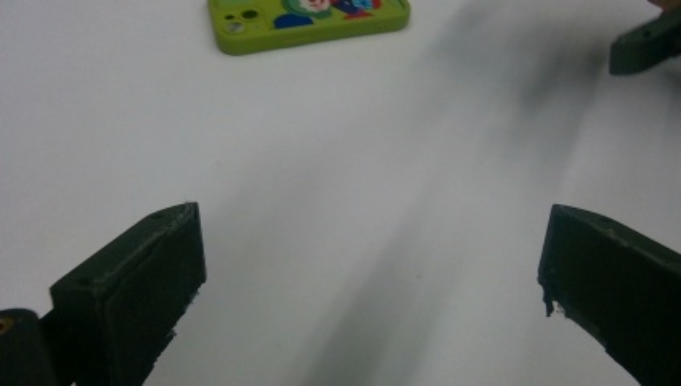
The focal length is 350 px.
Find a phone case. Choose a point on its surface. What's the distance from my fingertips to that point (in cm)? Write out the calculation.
Where the fingertips would meet: at (370, 216), depth ≈ 11.4 cm
Phone case: at (259, 26), depth ≈ 24.9 cm
Ahead = object depth - fingertip depth = 24.9 - 11.4 = 13.5 cm
Right of the fingertips ≈ -6.8 cm
Down from the fingertips ≈ -12.7 cm
Total distance = √(ahead² + right² + down²) = √(13.5² + (-6.8)² + (-12.7)²) = 19.7 cm
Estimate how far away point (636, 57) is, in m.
0.161
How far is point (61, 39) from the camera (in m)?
0.246
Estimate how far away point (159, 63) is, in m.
0.239
